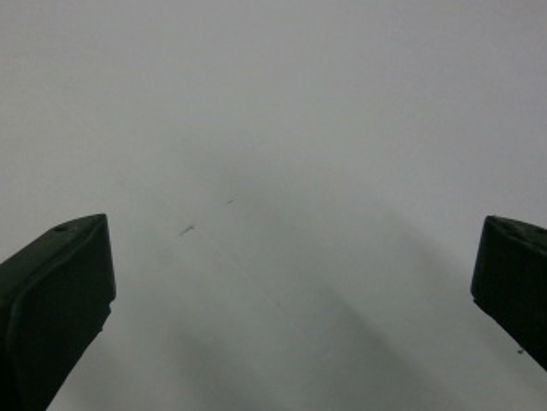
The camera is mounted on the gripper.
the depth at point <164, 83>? 16.9cm.
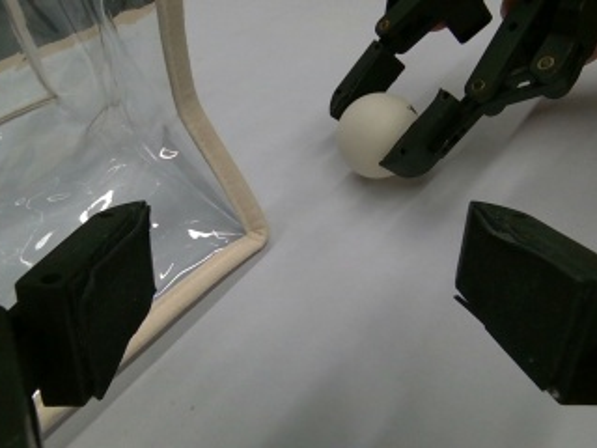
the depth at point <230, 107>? 28.0cm.
